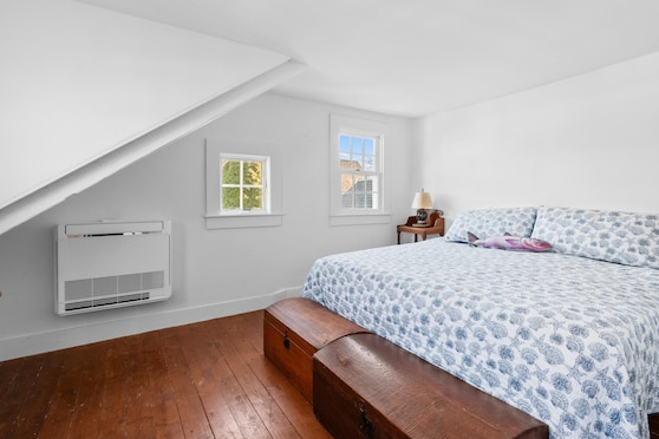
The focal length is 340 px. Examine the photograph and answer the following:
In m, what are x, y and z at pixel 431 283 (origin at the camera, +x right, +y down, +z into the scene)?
(0.56, 0.35, 1.84)

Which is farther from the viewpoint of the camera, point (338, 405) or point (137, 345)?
point (137, 345)

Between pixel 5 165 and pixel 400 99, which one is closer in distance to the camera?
pixel 5 165

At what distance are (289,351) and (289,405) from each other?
30cm

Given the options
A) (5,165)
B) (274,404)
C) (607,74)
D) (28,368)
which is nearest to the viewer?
(5,165)

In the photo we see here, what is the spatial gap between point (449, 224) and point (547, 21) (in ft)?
7.99

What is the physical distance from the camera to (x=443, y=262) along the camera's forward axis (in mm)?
2379

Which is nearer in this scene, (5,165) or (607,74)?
(5,165)

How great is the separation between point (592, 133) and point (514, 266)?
160 cm

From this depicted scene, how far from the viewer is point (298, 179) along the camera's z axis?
3.65 meters

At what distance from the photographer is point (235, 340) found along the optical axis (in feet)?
9.02

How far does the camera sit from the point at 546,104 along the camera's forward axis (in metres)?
3.16

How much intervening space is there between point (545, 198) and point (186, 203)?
133 inches

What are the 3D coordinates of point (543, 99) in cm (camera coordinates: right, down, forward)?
(205, -115, 317)

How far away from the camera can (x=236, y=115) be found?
10.6ft

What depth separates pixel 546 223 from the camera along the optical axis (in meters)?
2.89

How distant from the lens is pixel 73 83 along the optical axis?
1725 mm

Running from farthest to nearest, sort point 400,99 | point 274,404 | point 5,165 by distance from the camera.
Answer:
point 400,99 > point 274,404 > point 5,165

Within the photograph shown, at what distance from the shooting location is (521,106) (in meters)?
3.36

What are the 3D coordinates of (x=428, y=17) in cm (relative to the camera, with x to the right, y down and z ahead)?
(59, -122, 198)

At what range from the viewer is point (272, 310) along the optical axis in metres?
2.40

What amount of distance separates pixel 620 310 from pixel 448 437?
3.11 feet

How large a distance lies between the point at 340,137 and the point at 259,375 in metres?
2.76
